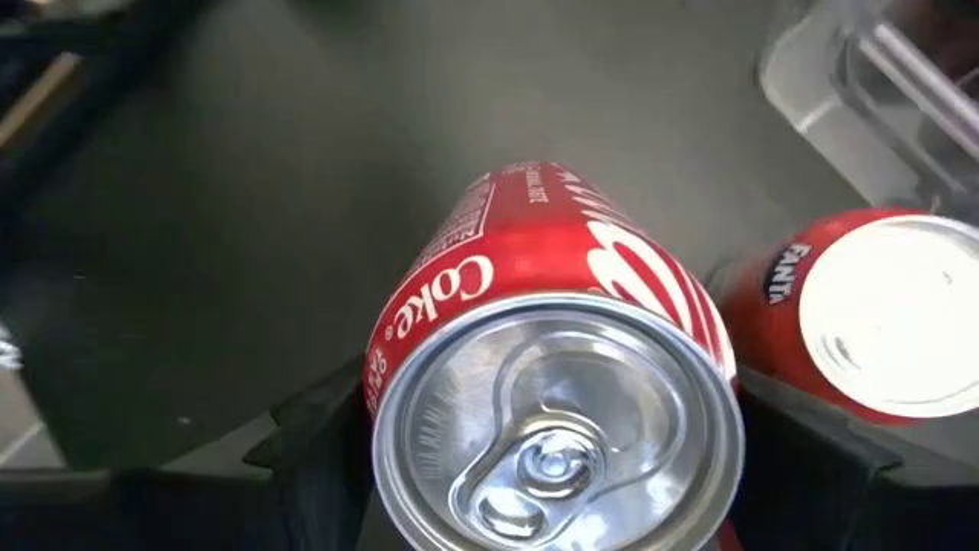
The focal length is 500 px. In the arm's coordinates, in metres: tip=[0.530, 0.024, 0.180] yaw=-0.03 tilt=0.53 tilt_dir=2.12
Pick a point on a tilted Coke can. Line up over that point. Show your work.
Tilted Coke can: at (554, 372)
Spot straight below the gripper: (540, 363)
Gap right in the image ≈ 0.010 m
Gap up in the image ≈ 0.002 m
Image right, in the arm's axes = (cos(yaw), sin(yaw)) = (cos(-0.03), sin(-0.03)) = (1.000, -0.030)
Image up, in the arm's axes = (-sin(yaw), cos(yaw)) = (0.030, 1.000)
Move = gap right × image right + gap up × image up = 0.010 × (1.000, -0.030) + 0.002 × (0.030, 1.000) = (0.010, 0.002) m
Target = tip + move = (0.530, 0.024) + (0.010, 0.002) = (0.540, 0.026) m
Distance to move = √(0.010² + 0.002²) = 0.010 m
Lined up before moving (within 0.02 m)? 0.010 < 0.02, so yes
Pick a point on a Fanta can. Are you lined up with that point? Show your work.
Fanta can: at (880, 311)
Spot straight below the gripper: (540, 363)
Gap right in the image ≈ 0.085 m
Gap up in the image ≈ 0.013 m
Image right, in the arm's axes = (cos(yaw), sin(yaw)) = (cos(-0.03), sin(-0.03)) = (1.000, -0.030)
Image up, in the arm's axes = (-sin(yaw), cos(yaw)) = (0.030, 1.000)
Move = gap right × image right + gap up × image up = 0.085 × (1.000, -0.030) + 0.013 × (0.030, 1.000) = (0.085, 0.010) m
Target = tip + move = (0.530, 0.024) + (0.085, 0.010) = (0.615, 0.034) m
Distance to move = √(0.085² + 0.010²) = 0.086 m
Lined up (within 0.02 m)? 0.086 ≥ 0.02, so no
